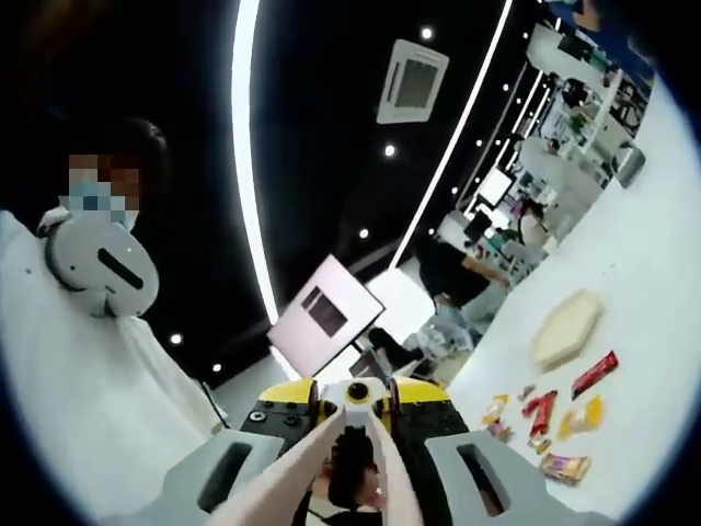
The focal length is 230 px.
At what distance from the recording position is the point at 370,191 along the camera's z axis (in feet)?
10.345

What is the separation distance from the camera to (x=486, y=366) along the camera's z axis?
625 mm

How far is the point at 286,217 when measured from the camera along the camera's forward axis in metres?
2.526

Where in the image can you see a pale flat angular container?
[566, 327]

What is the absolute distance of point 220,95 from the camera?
1.135 meters

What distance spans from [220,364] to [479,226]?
5.371 m

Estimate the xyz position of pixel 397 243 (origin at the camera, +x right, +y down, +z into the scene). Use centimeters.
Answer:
(95.0, -62.9, 516.9)

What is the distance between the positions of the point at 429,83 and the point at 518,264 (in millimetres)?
2241

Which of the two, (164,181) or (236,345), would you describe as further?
(236,345)

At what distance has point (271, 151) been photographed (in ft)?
5.801

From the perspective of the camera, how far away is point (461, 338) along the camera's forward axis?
79.38 inches

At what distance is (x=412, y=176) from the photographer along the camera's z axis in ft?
11.581

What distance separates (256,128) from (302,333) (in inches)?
63.62

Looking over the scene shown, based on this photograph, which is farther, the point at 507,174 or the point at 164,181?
the point at 507,174

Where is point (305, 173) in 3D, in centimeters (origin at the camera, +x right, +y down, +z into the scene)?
(-52.1, -102.3, 223.3)

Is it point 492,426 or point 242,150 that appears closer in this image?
point 492,426

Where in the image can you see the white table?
[646, 263]

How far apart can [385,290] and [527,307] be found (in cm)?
515.0

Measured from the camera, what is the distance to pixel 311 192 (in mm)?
2493
